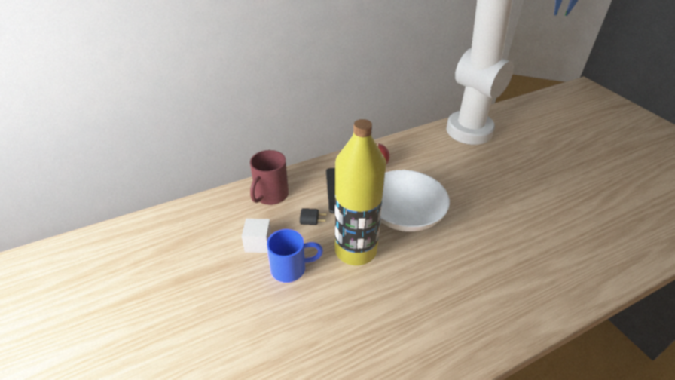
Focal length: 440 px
Which is more close to camera, the cube at (256, 235) or the bowl at (412, 200)? Answer: The cube
What is the direct line distance between the cube at (256, 235) and the plug at (310, 216), in inches? Answer: 5.2 in
The point at (354, 197) is less than 10 in from camera, true? Answer: No
Guess how far the bottle at (358, 196) is from the lens. Answer in inches. Answer: 30.2 in
Tell me the distance from the viewpoint to the plug at (310, 216). Answer in inches. Answer: 37.9 in
Give an estimate of the distance between the point at (163, 57) and the bowl at (412, 200). Answer in inches. Answer: 29.5 in
From the camera's point of view, is the point at (163, 57) or the point at (521, 216) farther away? Answer: The point at (163, 57)
